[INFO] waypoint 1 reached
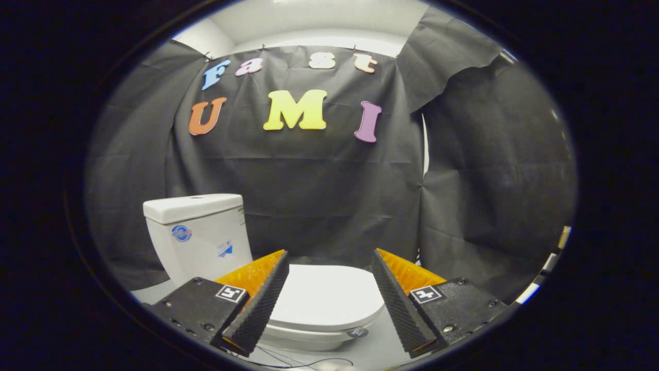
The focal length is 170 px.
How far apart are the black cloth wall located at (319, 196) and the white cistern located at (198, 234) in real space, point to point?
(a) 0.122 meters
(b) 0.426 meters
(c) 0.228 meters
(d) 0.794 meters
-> d
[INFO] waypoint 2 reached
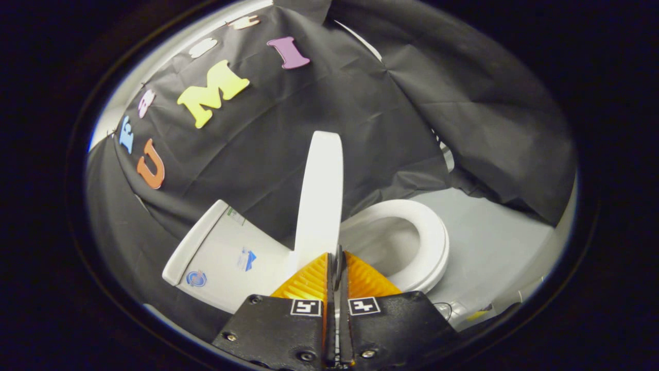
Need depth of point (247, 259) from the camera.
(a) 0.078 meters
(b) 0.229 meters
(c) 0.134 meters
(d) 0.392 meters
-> d
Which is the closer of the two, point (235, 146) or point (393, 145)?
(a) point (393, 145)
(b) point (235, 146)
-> b
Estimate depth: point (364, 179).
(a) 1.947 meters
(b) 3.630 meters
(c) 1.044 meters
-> c
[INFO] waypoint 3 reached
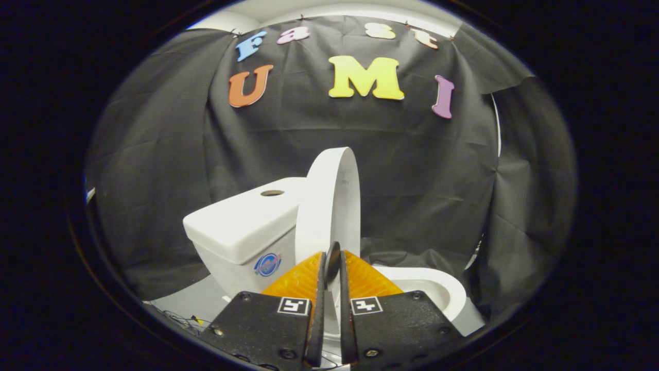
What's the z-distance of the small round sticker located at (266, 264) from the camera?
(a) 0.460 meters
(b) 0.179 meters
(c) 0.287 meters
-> b
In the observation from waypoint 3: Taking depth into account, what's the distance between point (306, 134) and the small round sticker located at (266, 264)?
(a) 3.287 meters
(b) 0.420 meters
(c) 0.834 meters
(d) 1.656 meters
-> c
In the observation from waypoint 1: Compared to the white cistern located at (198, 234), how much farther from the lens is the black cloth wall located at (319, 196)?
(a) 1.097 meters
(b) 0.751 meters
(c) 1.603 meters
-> b
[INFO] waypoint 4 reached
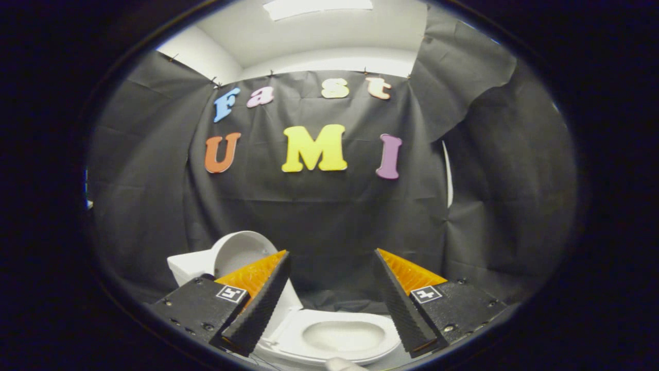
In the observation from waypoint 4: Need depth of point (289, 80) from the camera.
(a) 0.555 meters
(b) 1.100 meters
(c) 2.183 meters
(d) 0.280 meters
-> b
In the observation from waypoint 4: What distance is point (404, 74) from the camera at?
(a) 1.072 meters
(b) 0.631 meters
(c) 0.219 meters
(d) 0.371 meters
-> a
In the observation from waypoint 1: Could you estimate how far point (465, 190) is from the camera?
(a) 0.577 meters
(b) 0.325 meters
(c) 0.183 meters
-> a
